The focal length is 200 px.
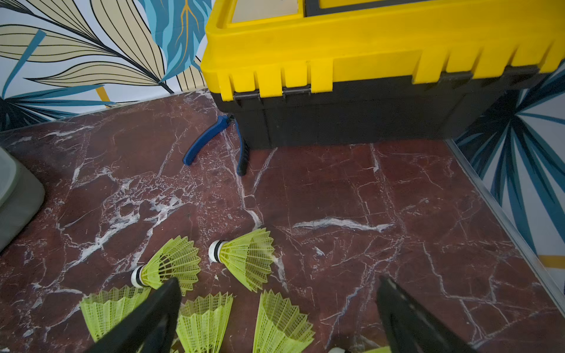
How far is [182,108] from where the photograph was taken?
0.424 m

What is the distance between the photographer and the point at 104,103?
481mm

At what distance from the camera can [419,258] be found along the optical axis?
239 millimetres

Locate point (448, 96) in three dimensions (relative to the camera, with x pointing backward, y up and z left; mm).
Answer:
(-230, 84, -198)

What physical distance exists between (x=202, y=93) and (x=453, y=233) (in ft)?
1.618

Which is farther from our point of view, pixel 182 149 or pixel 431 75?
pixel 182 149

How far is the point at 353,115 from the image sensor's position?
10.40 inches

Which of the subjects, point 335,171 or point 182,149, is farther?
point 182,149

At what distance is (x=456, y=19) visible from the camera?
6.74 inches

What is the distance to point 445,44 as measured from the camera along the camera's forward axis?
0.180 meters

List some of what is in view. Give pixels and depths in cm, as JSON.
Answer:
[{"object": "shuttlecocks", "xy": [244, 260], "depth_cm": 20.7}, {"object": "tabletop", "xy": [336, 198], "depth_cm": 28.7}]

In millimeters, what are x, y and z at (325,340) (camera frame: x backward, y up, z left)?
(-215, -168, -52)

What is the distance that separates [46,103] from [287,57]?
61.3 cm

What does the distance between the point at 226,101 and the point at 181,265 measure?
7.79 inches

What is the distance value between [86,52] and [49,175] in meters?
0.236

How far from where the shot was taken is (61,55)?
39.2 centimetres

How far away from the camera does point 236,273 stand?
218mm

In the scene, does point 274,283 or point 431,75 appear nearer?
point 431,75
